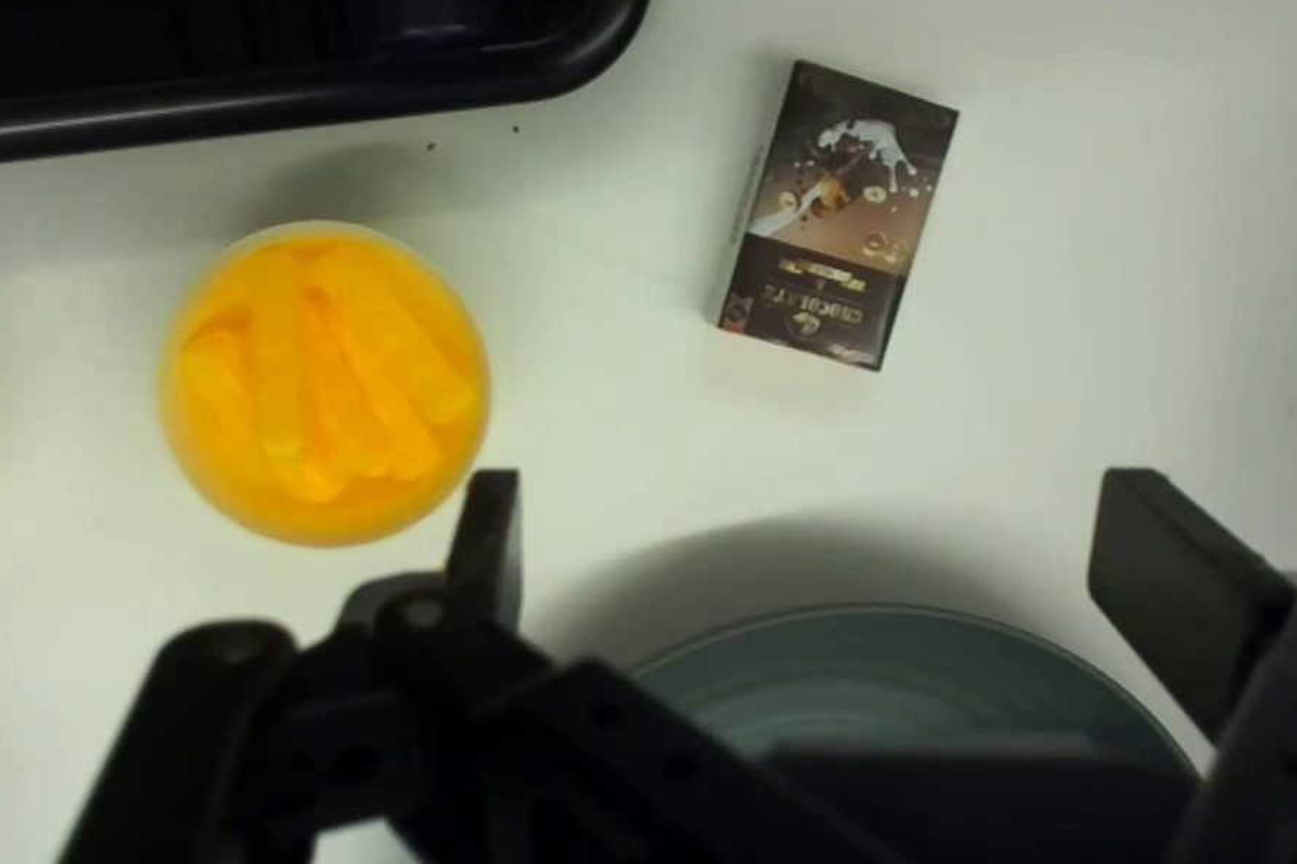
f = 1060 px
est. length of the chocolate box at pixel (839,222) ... 0.075 m
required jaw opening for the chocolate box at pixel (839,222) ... 0.049 m
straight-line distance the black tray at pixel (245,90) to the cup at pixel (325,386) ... 0.073 m
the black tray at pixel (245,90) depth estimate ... 0.252 m
